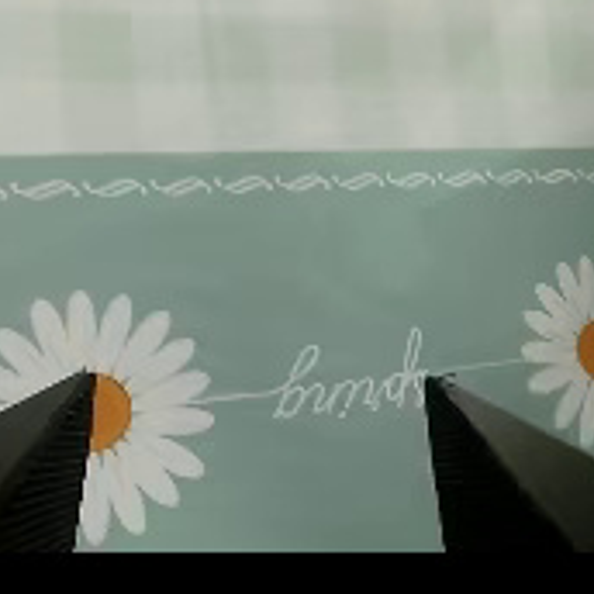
What's the distance to pixel x=533, y=409 from the camera position?
approx. 19.5 in
Checking: how far is pixel x=226, y=198 from pixel x=568, y=267?
approx. 8.9 in
Is pixel x=143, y=447 less than 33 in away from where the picture was taken?
yes
Please report the distance between the lens and pixel x=25, y=98.
approx. 15.9 in
